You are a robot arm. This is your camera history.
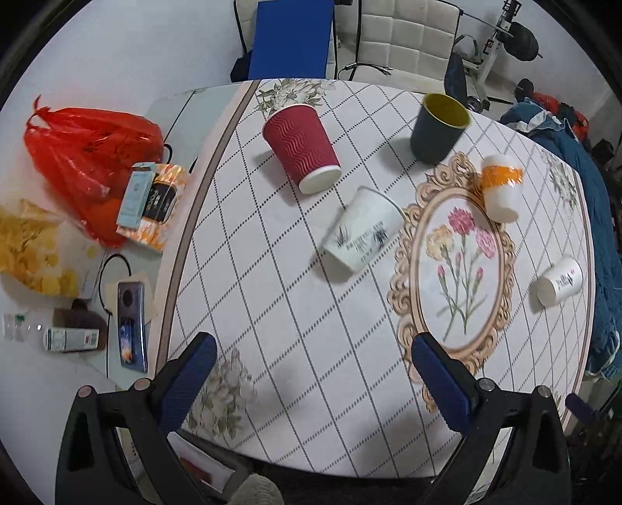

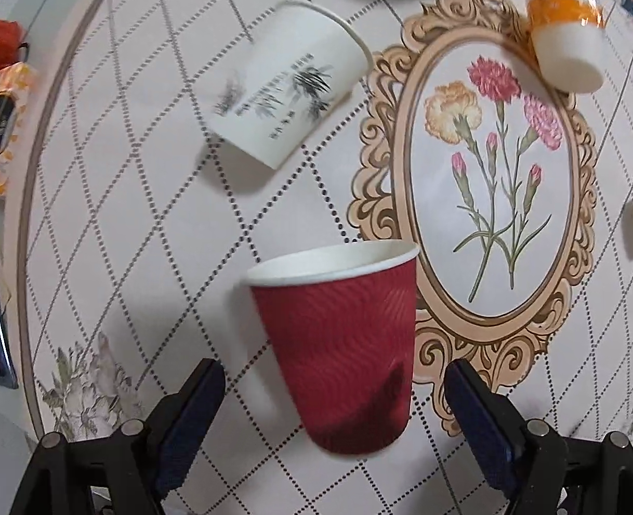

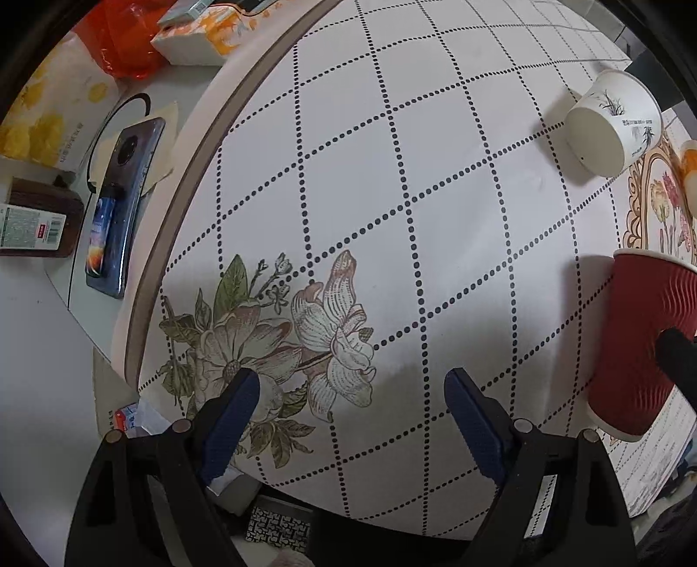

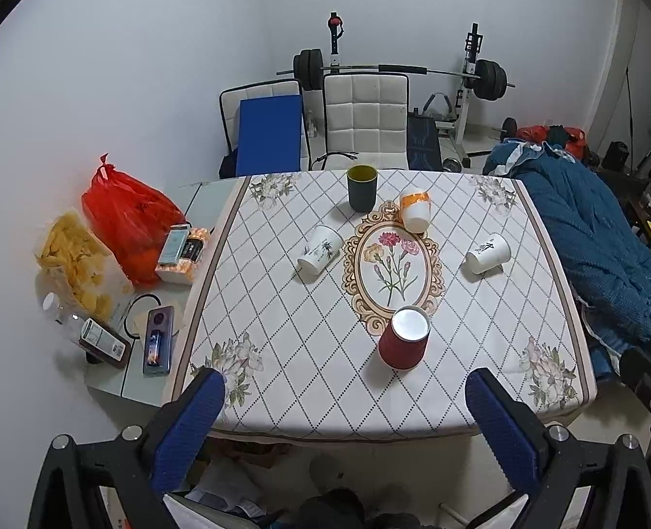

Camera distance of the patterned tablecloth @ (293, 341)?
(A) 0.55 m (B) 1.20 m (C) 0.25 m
(A)
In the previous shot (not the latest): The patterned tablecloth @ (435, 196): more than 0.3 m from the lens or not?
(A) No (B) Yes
(A)
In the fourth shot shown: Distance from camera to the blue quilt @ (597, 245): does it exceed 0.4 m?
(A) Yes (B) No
(A)
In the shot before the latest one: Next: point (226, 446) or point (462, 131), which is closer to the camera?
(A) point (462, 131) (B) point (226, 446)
(B)
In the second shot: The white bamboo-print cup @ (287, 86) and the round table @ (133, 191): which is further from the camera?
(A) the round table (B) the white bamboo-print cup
(A)
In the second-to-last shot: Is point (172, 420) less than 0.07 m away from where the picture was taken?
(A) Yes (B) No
(B)
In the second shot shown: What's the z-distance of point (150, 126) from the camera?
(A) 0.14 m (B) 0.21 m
(B)
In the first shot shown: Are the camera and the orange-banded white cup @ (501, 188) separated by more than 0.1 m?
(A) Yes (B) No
(A)
